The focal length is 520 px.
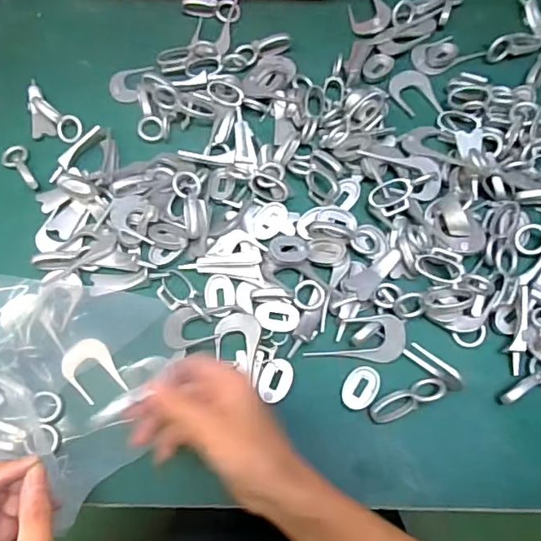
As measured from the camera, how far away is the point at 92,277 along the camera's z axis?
46.9cm

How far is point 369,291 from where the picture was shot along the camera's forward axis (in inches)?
17.59

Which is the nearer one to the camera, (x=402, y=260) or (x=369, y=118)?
(x=402, y=260)

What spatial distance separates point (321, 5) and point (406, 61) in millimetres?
123

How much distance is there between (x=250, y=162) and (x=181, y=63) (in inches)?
5.89

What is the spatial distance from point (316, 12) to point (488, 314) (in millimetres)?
388

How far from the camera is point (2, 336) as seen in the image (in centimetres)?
43.6

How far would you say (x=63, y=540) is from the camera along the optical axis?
971 millimetres

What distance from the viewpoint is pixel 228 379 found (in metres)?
0.33

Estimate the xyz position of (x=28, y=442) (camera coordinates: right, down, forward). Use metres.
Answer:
(-0.200, 0.142, 0.401)

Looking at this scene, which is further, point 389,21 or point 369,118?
point 389,21

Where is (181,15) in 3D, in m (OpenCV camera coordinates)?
(-0.105, -0.284, 0.613)

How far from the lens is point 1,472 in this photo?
275mm

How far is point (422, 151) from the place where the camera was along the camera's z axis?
52.8cm

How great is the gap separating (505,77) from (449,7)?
0.10 m

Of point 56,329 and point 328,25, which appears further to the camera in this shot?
point 328,25

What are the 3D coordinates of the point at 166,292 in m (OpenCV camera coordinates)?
(-0.096, 0.022, 0.464)

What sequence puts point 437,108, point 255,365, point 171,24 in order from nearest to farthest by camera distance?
point 255,365, point 437,108, point 171,24

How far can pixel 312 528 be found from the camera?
302 millimetres

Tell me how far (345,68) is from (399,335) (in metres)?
0.29

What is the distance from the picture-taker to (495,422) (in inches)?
16.61

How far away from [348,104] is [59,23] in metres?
0.35

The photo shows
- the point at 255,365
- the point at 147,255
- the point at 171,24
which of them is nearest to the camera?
the point at 255,365
